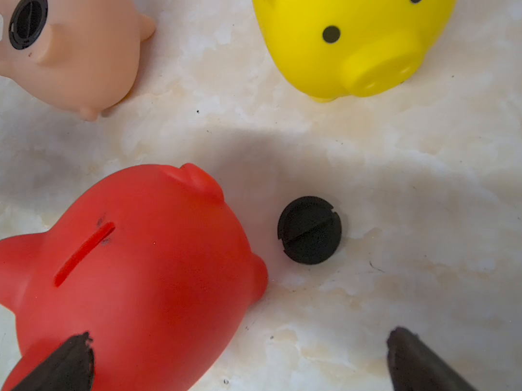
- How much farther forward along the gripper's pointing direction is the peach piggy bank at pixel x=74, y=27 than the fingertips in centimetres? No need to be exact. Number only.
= 19
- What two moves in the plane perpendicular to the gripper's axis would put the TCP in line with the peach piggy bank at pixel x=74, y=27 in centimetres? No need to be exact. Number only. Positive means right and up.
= [-12, 7]
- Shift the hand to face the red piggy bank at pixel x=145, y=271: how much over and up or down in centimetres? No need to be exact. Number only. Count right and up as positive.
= [-3, 0]
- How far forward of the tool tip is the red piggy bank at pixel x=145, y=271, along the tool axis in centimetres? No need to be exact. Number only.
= 3
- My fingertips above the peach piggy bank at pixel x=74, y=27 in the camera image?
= no
